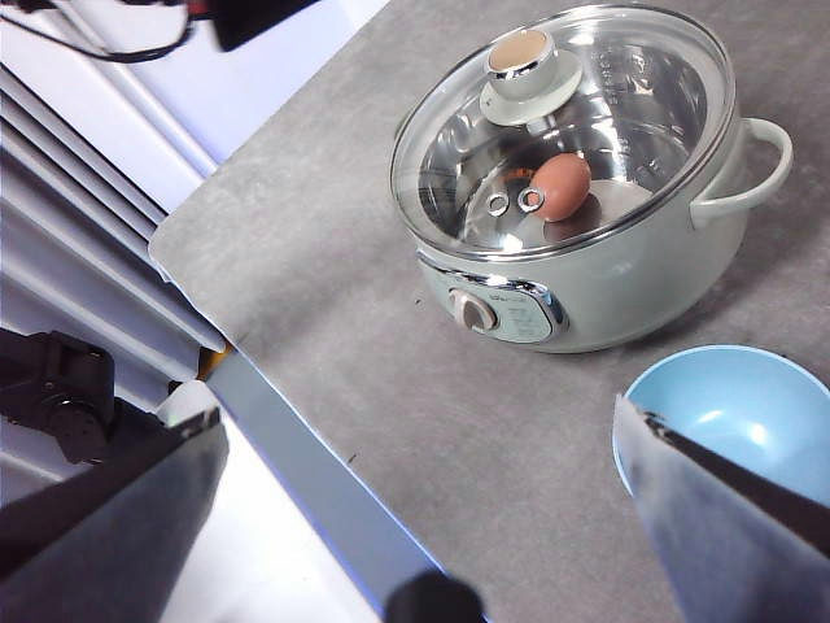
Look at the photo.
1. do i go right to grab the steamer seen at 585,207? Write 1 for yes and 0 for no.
1
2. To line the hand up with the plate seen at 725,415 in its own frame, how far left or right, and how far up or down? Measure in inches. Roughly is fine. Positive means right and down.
(7, 5)
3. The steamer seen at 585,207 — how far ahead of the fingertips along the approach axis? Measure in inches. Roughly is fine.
14
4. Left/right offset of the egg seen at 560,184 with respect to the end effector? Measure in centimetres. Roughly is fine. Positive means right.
10
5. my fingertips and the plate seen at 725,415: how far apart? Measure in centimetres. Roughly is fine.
31
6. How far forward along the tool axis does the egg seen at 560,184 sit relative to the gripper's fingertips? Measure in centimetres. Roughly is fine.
33
